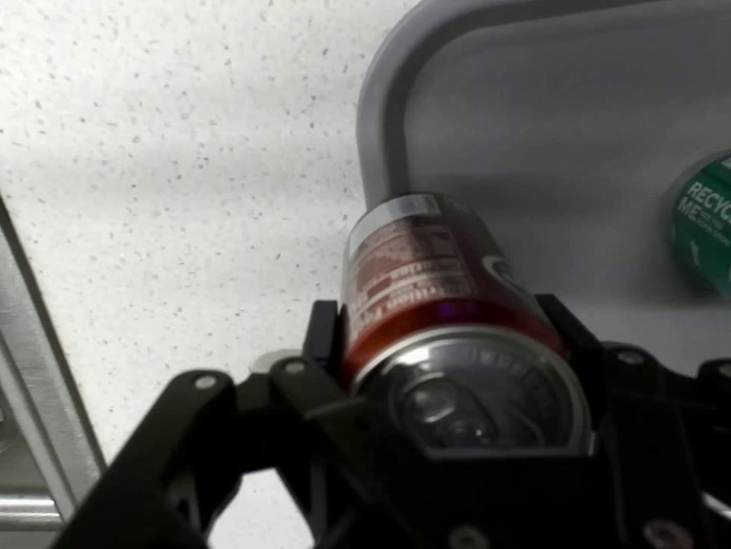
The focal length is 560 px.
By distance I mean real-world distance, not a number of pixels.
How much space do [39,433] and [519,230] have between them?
0.315m

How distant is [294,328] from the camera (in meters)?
0.301

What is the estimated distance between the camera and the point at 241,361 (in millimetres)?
313

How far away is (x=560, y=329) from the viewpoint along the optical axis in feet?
0.491

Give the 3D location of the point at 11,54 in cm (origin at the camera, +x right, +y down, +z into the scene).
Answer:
(-15.2, -9.4, 22.9)

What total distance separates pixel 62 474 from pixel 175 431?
329 millimetres

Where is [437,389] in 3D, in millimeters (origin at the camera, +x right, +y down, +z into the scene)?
(17, 27, 131)

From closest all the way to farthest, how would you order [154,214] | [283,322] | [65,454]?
[154,214] < [283,322] < [65,454]

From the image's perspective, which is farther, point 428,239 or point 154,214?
point 154,214

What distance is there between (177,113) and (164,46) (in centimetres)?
2.8

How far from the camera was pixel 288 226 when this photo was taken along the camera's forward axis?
27.0 centimetres

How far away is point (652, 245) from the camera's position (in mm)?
273

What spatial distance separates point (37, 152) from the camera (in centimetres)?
25.1

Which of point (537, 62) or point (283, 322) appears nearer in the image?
point (537, 62)

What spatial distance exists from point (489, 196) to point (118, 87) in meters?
0.173

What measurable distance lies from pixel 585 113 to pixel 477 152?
46 millimetres

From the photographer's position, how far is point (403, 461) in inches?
3.32

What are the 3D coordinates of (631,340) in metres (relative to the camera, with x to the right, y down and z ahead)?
(0.139, 0.034, 0.300)

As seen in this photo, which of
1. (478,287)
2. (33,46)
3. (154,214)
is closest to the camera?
(478,287)

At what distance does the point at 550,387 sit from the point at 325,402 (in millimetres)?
56

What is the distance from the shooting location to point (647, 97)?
0.238m

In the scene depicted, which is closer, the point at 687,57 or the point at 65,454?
the point at 687,57

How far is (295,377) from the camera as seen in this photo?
0.391 ft
